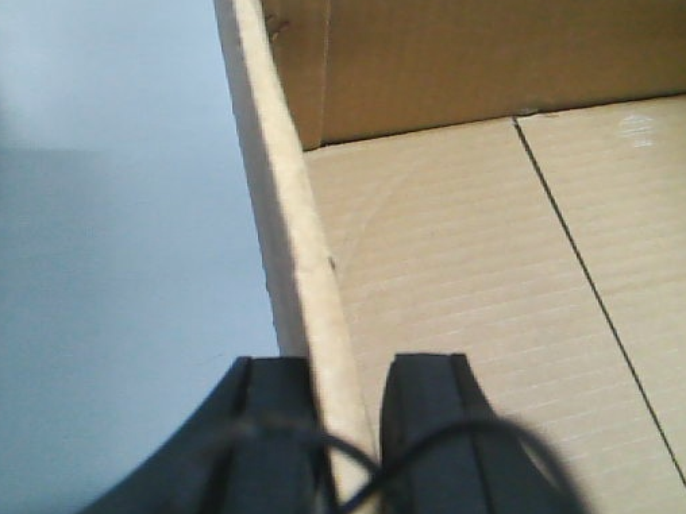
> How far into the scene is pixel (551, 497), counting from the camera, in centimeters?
7.9 cm.
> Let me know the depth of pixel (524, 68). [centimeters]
33.6 cm.
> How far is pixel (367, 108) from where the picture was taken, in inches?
13.2 in.
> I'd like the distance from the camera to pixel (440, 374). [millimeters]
101 mm.
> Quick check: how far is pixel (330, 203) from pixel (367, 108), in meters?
0.052 m.
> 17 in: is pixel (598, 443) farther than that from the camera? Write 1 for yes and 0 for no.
0
